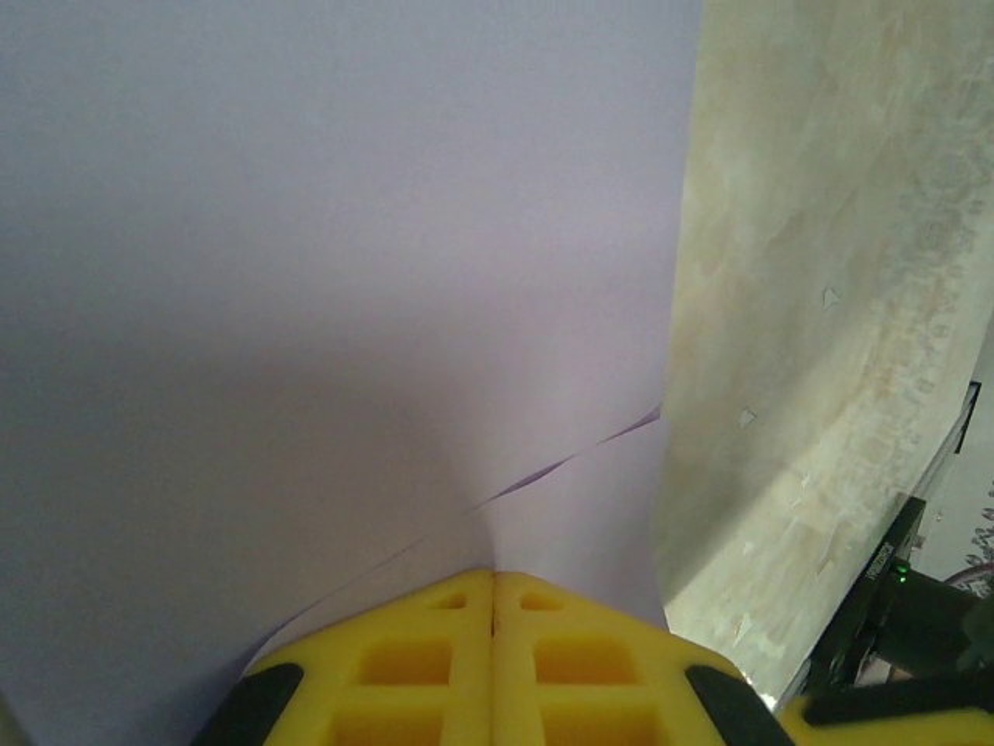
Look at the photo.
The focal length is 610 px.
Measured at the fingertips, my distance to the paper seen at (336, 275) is 5.7 centimeters.
